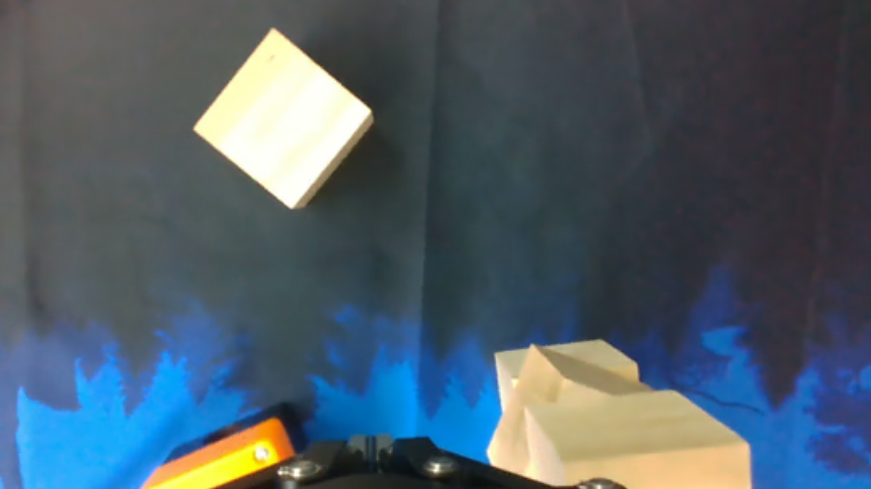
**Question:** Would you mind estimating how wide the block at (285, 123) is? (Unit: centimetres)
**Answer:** 6 centimetres

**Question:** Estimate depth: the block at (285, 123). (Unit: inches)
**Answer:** 13 inches

